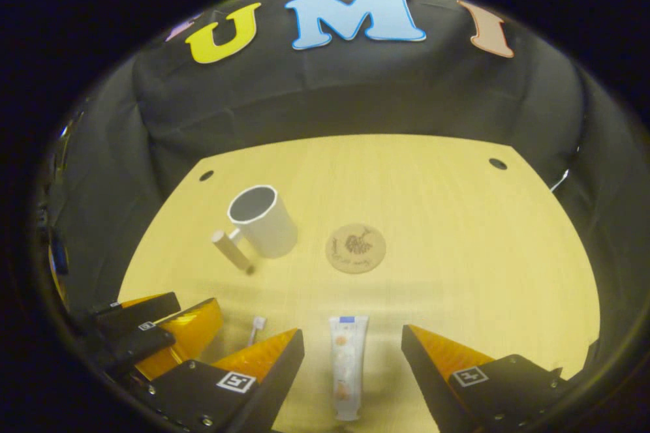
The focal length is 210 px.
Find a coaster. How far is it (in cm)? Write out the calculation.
Pixel: (356, 248)
Edge pixels: (325, 248), (385, 248)
Apparent span = 385 - 325 = 60 px
Actual span ≈ 9.4 cm
Depth = focal length × actual span / apparent span = 210 × 9.4 / 60 = 32.9 cm
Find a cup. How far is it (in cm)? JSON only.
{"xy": [248, 210], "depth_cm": 29.6}
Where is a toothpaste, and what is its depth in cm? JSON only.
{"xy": [347, 325], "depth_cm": 25.2}
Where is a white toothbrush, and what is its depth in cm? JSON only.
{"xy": [258, 318], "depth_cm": 26.8}
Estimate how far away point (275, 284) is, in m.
0.305
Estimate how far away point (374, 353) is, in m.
0.228
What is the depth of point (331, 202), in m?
0.397
